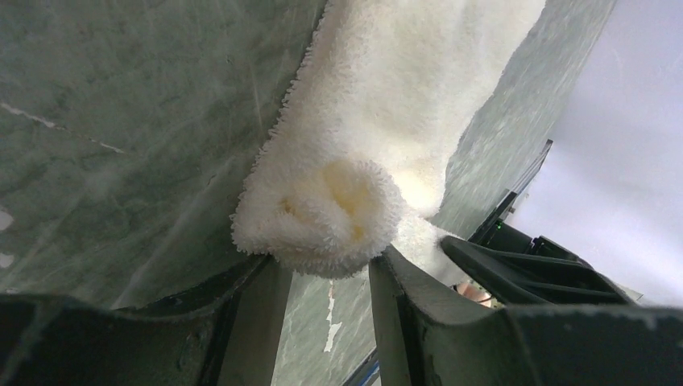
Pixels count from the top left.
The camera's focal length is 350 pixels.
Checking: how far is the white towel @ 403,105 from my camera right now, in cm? 14 cm
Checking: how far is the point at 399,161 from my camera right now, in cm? 16 cm
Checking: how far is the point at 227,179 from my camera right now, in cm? 11 cm
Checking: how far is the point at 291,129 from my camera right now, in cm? 12 cm
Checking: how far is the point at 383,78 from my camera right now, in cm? 13 cm
